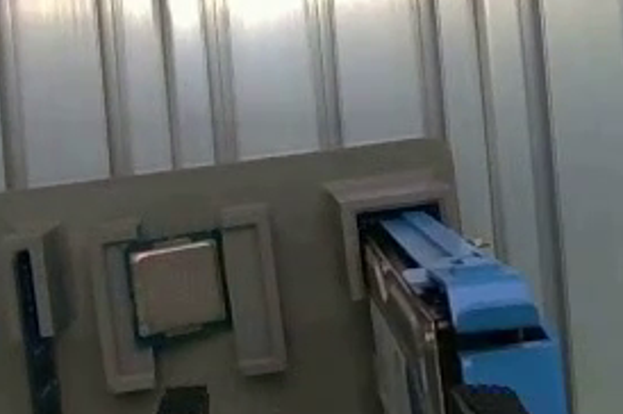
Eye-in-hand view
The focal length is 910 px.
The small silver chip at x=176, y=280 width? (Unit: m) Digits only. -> 0.032
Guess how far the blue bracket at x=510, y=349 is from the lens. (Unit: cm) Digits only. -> 18.3
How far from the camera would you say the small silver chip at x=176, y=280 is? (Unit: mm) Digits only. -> 322
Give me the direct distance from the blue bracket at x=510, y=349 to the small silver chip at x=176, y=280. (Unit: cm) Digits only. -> 16.3
